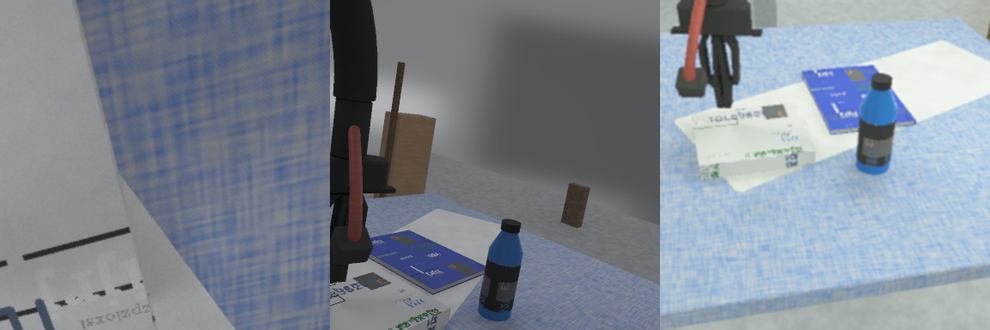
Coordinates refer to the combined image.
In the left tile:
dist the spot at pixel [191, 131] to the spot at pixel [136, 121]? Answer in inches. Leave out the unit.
0.7
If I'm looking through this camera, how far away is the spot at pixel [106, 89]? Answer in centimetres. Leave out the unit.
13.9
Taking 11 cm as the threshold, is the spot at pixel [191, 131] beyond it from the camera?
yes
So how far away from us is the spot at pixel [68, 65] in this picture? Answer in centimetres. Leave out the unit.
10.6
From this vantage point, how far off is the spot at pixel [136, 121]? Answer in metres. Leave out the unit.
0.145
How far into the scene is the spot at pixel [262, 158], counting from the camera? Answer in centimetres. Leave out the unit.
16.1
